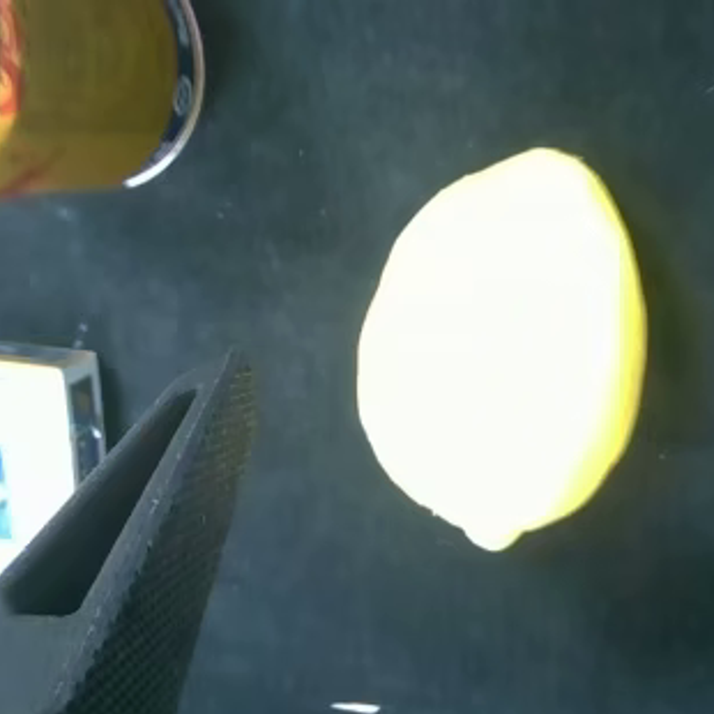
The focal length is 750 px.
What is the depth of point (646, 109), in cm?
17.5
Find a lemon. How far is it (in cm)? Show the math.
Location: (507, 346)
Edge pixels: (431, 201), (584, 506)
Size in pixels = √((584 - 431)² + (506 - 201)²) = 341 px
True size ≈ 7.3 cm
Depth = focal length × true size / size in pixels = 750 × 7.3 / 341 = 16.1 cm
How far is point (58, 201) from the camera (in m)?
0.20
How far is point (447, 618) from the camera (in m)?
0.24
